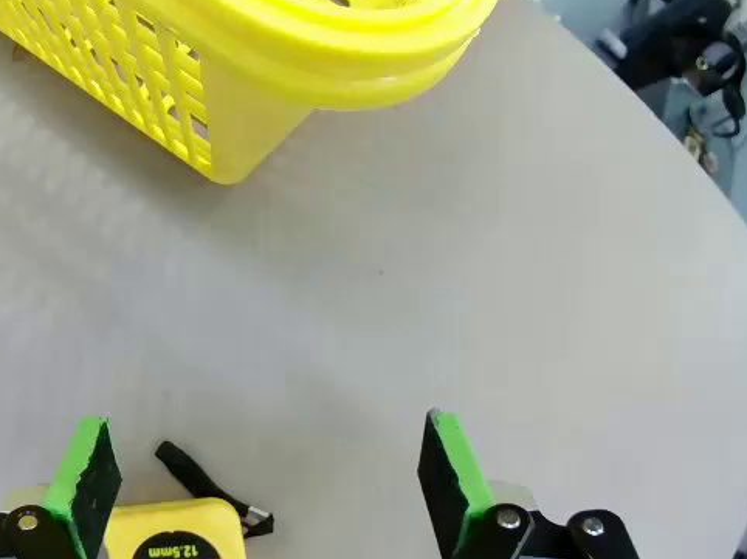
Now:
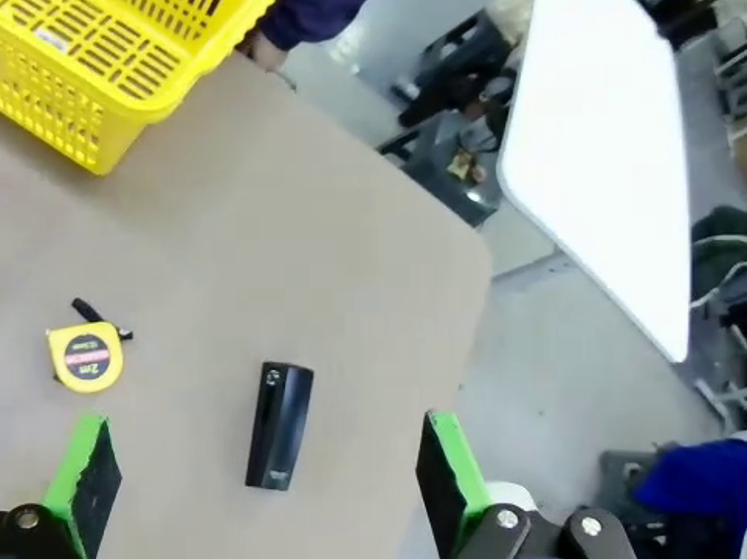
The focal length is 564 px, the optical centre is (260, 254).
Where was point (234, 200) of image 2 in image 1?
[488, 239]
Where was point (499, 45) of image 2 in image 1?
[718, 5]
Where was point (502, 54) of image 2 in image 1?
[721, 16]
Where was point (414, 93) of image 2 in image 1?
[622, 51]
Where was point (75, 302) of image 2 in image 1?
[162, 450]
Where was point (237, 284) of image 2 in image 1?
[482, 409]
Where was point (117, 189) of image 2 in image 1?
[261, 212]
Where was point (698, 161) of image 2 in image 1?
out of view
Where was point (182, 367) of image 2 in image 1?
out of view
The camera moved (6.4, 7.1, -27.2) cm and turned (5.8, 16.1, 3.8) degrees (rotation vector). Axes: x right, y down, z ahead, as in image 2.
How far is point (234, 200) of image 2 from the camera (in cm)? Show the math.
Match in image 1: (488, 239)
Lens distortion: too large to triangulate
Depth by eye: about 57.4 cm
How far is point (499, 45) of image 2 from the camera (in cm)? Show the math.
Match in image 1: (718, 5)
Lens distortion: too large to triangulate
Depth by eye: about 173.5 cm
